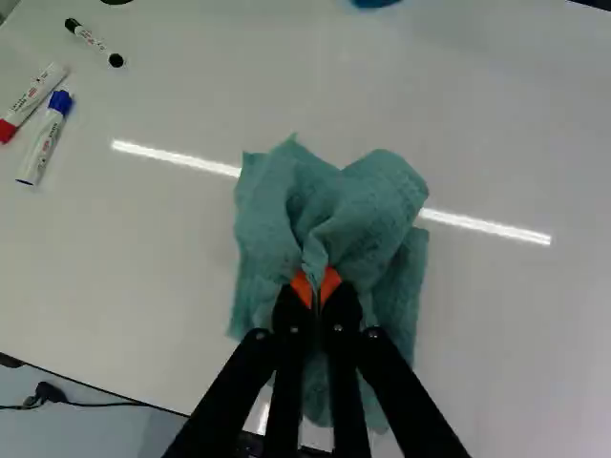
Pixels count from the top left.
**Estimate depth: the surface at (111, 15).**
Approx. 308 mm.

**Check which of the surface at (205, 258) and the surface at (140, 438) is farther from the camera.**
The surface at (140, 438).

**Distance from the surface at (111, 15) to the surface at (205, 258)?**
Approx. 395 mm.

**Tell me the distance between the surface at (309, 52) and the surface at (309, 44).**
Approx. 13 mm.

